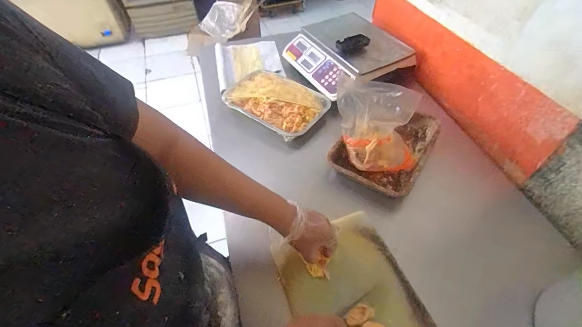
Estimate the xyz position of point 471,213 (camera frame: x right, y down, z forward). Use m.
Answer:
(0.499, 0.138, 0.752)

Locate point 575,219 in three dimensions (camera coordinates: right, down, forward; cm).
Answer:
(62.5, 12.3, 59.2)

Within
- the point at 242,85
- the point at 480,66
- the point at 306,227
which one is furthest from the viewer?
the point at 242,85

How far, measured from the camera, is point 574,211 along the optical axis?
0.593 meters

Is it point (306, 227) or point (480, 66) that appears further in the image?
point (480, 66)

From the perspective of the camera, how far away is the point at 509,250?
67.7cm

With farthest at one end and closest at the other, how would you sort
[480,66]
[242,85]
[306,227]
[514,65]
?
[242,85] → [480,66] → [514,65] → [306,227]

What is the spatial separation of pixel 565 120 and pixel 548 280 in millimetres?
360

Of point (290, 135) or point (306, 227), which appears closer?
point (306, 227)

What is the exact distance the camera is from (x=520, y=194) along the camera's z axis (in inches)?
27.22

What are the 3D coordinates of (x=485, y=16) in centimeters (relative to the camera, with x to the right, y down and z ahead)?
(49.8, -37.6, 70.5)

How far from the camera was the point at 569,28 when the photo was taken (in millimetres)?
547

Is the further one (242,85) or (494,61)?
(242,85)

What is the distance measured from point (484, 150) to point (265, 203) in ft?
2.166

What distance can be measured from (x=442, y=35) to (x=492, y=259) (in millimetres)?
652

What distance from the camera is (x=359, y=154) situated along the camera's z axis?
694 millimetres

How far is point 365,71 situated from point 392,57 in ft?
0.343

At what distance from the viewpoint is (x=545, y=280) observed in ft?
2.016

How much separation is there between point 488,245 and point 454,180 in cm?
18.9

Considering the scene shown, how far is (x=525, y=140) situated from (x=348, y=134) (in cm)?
42.7

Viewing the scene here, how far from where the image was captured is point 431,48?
90.6 cm

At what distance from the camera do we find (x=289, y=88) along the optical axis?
2.841ft

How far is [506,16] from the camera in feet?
2.155
